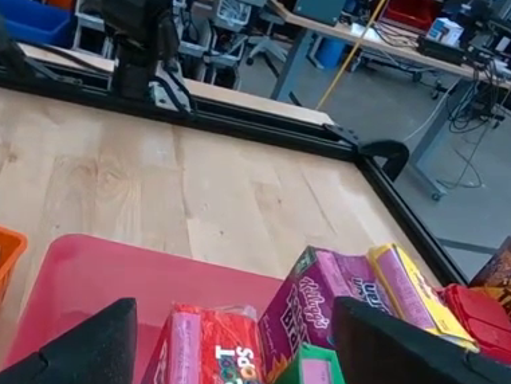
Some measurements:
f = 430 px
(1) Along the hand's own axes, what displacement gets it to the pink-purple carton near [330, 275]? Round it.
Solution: 7 centimetres right / 5 centimetres down / 12 centimetres forward
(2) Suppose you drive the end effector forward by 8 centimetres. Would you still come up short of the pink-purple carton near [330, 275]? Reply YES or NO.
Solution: YES
